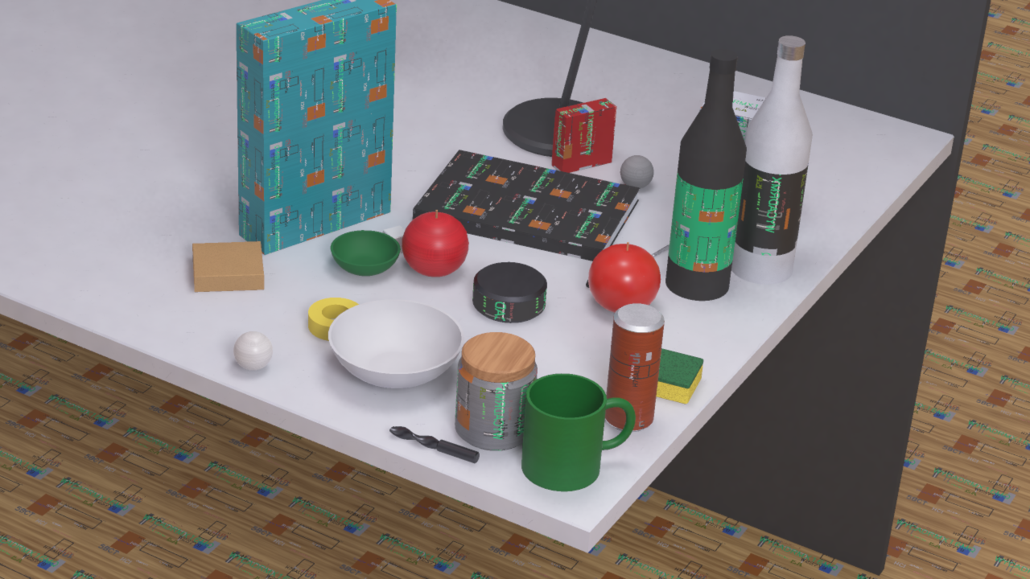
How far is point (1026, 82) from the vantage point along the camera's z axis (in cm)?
483.8

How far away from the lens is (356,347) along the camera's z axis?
7.838ft

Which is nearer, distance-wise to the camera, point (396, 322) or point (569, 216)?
point (396, 322)

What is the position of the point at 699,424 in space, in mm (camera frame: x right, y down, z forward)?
(201, 147, 2356)

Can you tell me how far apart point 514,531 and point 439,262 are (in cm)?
96.1

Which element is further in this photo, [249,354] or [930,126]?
[930,126]

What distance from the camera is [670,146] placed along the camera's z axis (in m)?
2.856

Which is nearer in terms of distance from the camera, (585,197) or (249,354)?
(249,354)

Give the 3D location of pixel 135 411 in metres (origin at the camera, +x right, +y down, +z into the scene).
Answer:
(-0.630, 0.202, 3.588)

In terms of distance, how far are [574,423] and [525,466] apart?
0.288ft

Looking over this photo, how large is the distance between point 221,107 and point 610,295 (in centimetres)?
69.8

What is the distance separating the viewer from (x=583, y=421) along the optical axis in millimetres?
2166

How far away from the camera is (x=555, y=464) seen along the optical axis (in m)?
2.191

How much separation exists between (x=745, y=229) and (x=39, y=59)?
1.046 m

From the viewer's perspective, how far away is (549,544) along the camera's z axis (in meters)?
3.352

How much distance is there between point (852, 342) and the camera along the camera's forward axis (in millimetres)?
3165

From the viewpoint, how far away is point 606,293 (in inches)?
96.96
